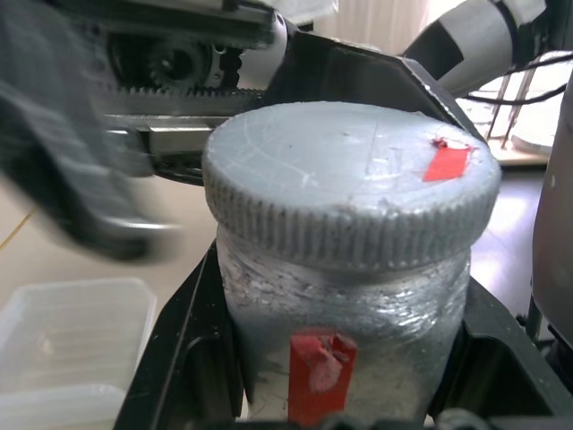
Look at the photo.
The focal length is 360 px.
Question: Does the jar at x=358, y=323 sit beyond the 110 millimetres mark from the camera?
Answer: No.

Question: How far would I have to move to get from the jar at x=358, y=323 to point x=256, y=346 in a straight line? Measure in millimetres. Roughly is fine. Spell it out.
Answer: Nineteen millimetres.

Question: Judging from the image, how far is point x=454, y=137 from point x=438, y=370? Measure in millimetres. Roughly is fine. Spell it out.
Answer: Forty-one millimetres.

